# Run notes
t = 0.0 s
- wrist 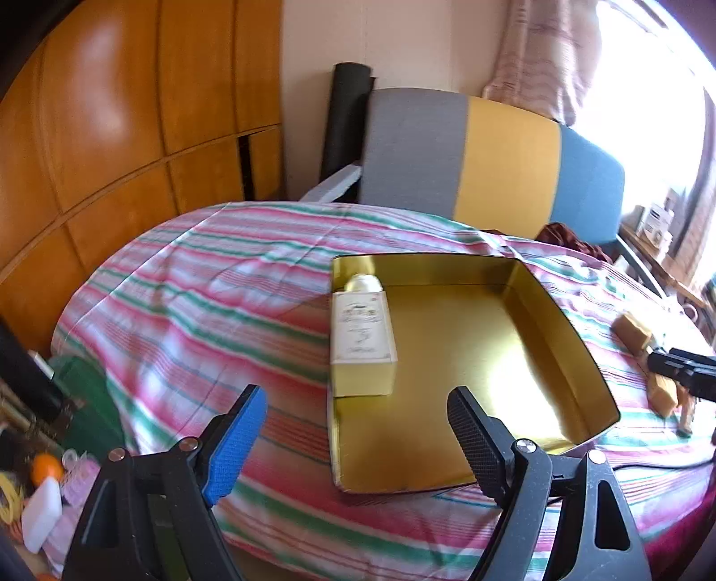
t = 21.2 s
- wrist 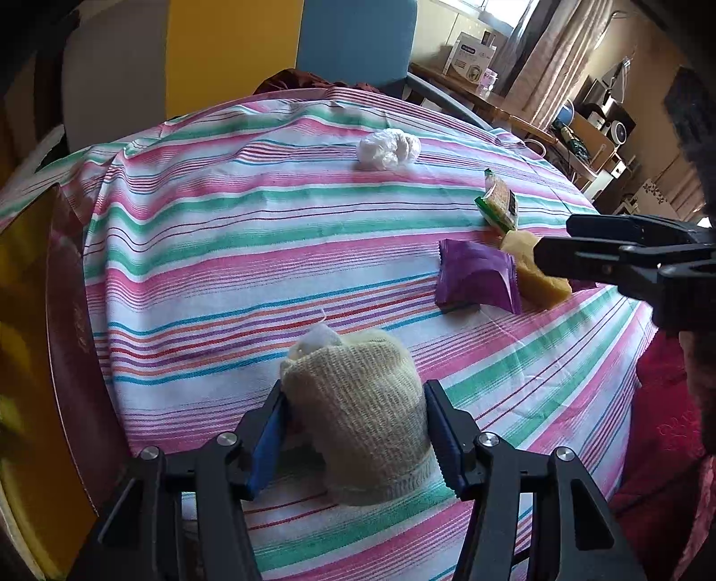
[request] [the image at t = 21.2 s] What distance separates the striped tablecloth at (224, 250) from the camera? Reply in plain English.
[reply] The striped tablecloth at (224, 250) appears at a camera distance of 0.161 m.
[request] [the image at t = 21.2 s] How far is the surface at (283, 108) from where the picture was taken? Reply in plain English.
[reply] The distance from the camera to the surface at (283, 108) is 0.254 m.
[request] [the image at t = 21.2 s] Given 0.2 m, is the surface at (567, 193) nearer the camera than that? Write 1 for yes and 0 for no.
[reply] 0
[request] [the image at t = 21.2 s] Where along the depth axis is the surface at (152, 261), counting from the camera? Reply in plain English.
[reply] In camera coordinates, the surface at (152, 261) has a depth of 0.146 m.
